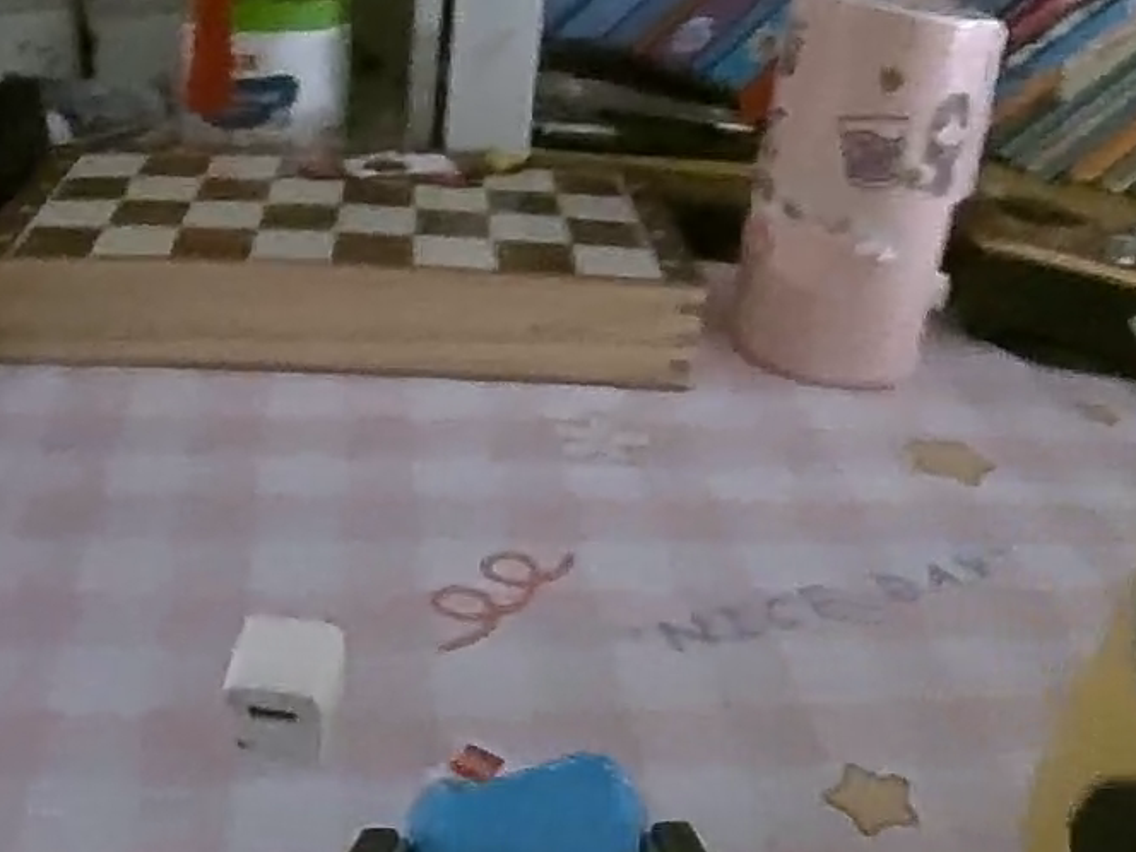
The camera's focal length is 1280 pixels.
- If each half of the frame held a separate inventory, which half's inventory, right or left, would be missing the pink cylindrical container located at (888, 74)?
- Left.
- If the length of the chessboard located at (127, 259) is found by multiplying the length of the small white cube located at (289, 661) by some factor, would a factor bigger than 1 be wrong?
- No.
